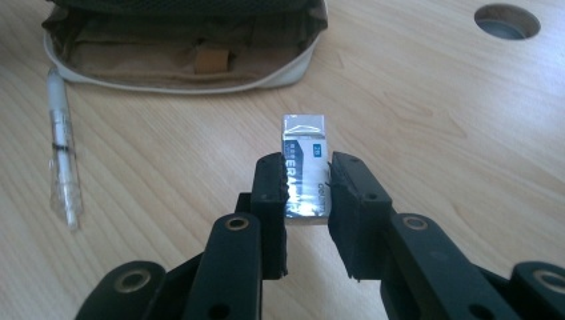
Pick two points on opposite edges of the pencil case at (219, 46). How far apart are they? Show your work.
True size ≈ 21.9 cm
Opposite edges: (44, 46), (315, 46)
Apparent size = 315 − 44 = 271 px
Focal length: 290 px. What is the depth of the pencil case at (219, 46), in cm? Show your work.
Depth = focal length × true size / apparent size = 290 × 21.9 / 271 = 23.4 cm
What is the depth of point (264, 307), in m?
0.144
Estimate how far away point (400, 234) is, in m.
0.064
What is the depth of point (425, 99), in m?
0.205
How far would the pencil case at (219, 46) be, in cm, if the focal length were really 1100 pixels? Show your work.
Depth = focal length × true size / apparent size = 1100 × 21.9 / 271 = 88.9 cm
